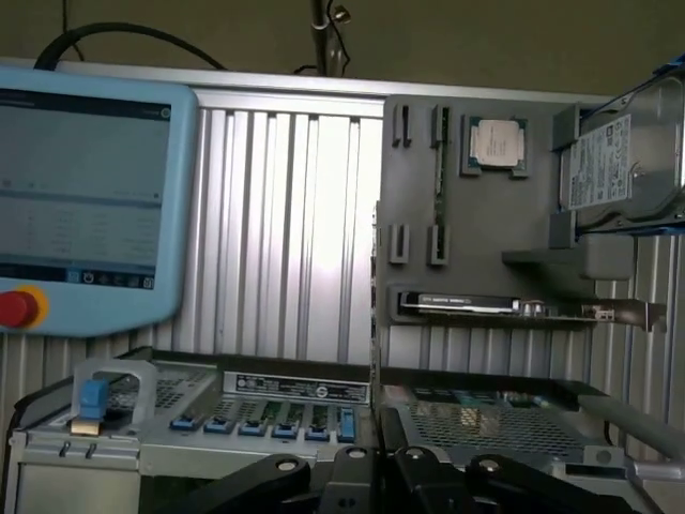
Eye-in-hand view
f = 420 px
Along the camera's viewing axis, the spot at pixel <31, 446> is 23.0 cm out.
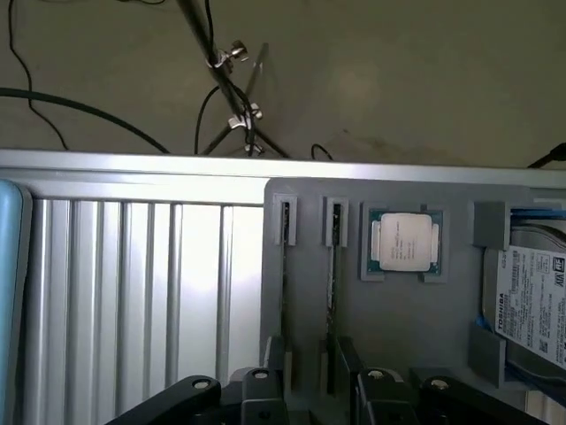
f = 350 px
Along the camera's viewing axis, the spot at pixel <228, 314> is 27.3 cm out.
